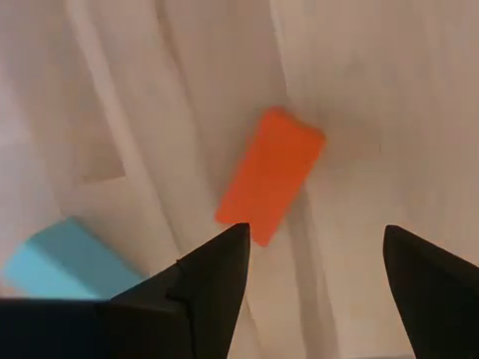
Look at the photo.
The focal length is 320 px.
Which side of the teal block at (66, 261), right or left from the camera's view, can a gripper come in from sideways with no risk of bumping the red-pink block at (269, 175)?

Left

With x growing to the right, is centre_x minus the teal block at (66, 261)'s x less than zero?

No

